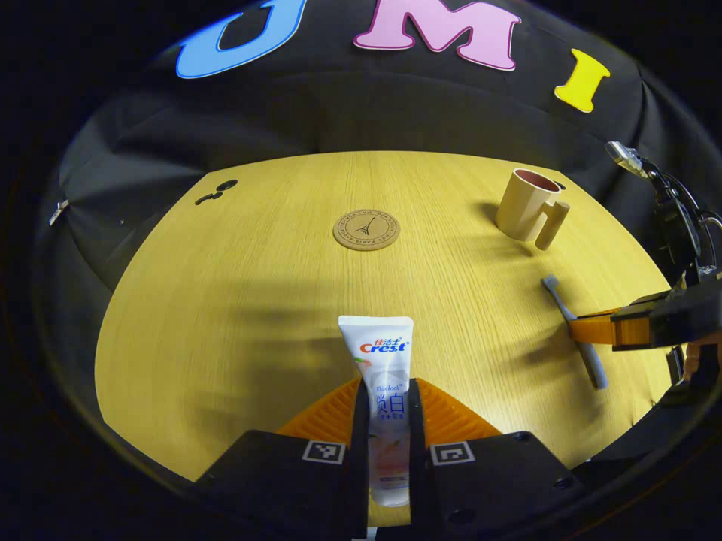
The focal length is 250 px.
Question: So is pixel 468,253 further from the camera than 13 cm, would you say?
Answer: yes

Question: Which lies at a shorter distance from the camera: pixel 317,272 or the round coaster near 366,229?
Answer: pixel 317,272

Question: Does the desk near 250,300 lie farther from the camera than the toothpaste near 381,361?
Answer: yes

